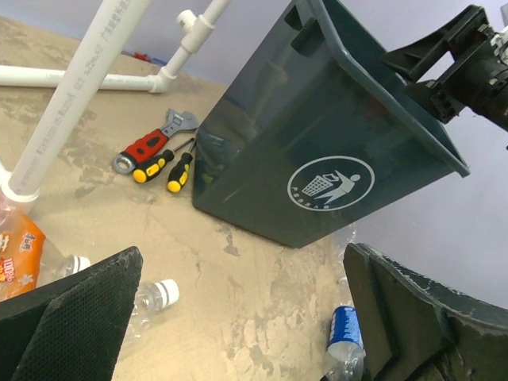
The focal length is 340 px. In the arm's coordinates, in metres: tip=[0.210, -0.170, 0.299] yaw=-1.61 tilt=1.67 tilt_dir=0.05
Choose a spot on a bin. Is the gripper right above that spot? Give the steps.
Bin: at (321, 146)
Spot straight below the gripper: below the picture
Gap right in the picture ≈ 0.149 m
Gap up in the picture ≈ 0.289 m
Picture right, in the arm's axes = (cos(yaw), sin(yaw)) = (cos(-1.61), sin(-1.61)) = (-0.039, -0.999)
Picture up, in the arm's axes = (-sin(yaw), cos(yaw)) = (0.999, -0.039)
Move = gap right * picture right + gap up * picture up = 0.149 * (-0.039, -0.999) + 0.289 * (0.999, -0.039) = (0.283, -0.160) m
Target = tip + move = (0.210, -0.170) + (0.283, -0.160) = (0.493, -0.330) m
Distance to move = sqrt(0.283^2 + (-0.160)^2) = 0.325 m
Lined up (within 0.02 m)? 0.325 >= 0.02, so no
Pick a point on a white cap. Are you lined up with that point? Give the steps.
White cap: at (167, 286)
Spot straight below the gripper: below the picture
Gap right in the picture ≈ 0.067 m
Gap up in the picture ≈ 0.137 m
Picture right, in the arm's axes = (cos(yaw), sin(yaw)) = (cos(-1.61), sin(-1.61)) = (-0.039, -0.999)
Picture up, in the arm's axes = (-sin(yaw), cos(yaw)) = (0.999, -0.039)
Move = gap right * picture right + gap up * picture up = 0.067 * (-0.039, -0.999) + 0.137 * (0.999, -0.039) = (0.134, -0.072) m
Target = tip + move = (0.210, -0.170) + (0.134, -0.072) = (0.344, -0.242) m
Distance to move = sqrt(0.134^2 + (-0.072)^2) = 0.152 m
Lined up (within 0.02 m)? 0.152 >= 0.02, so no
